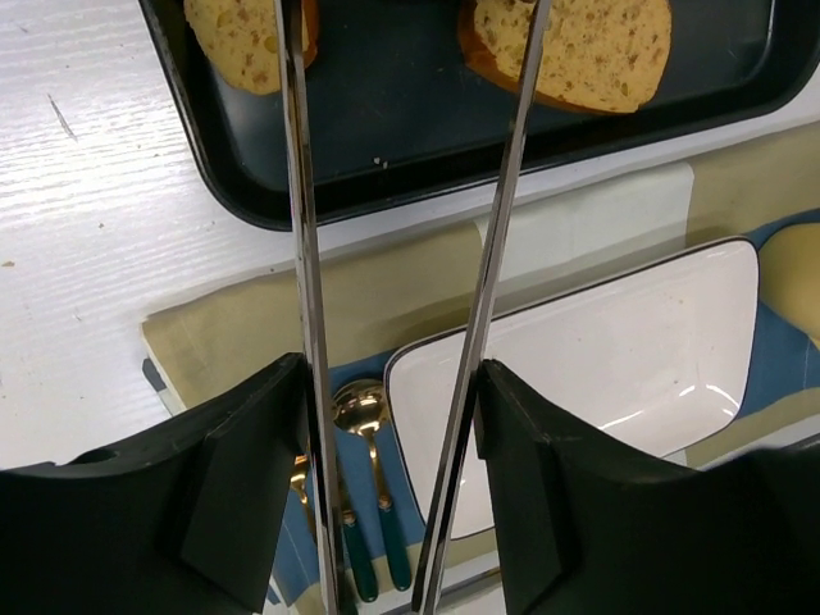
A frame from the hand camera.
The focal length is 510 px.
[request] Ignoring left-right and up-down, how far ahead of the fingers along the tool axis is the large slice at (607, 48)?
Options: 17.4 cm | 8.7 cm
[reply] 17.4 cm
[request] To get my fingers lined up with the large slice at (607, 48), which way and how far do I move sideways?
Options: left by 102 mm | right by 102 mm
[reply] right by 102 mm
